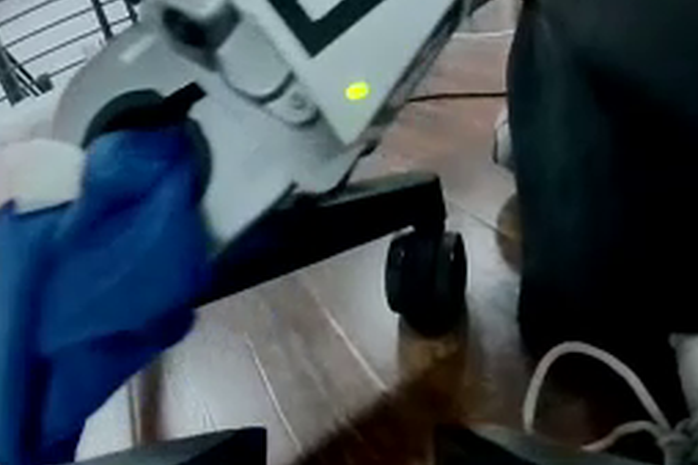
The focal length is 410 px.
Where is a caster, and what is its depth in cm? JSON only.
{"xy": [430, 273], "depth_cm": 23.7}
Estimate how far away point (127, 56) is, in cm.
14.3
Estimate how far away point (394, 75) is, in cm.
11.2
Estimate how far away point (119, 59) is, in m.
0.143
